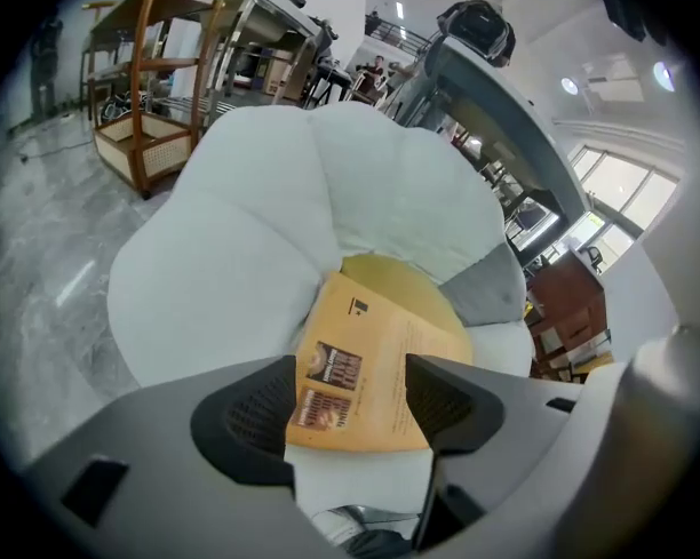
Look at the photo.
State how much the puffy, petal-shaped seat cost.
Can't tell from the photo.
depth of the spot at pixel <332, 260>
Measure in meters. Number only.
0.246
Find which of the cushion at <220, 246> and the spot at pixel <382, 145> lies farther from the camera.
spot at pixel <382, 145>
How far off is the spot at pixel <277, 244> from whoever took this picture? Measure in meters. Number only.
0.163
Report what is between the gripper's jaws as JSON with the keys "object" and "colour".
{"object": "flat paper item, like a book or envelope, with printing on it", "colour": "orange-tan"}
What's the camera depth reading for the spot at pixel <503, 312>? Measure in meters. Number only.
0.396
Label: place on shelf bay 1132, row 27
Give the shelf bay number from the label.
1132
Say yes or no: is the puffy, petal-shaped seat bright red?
No, it's pale, close to white.
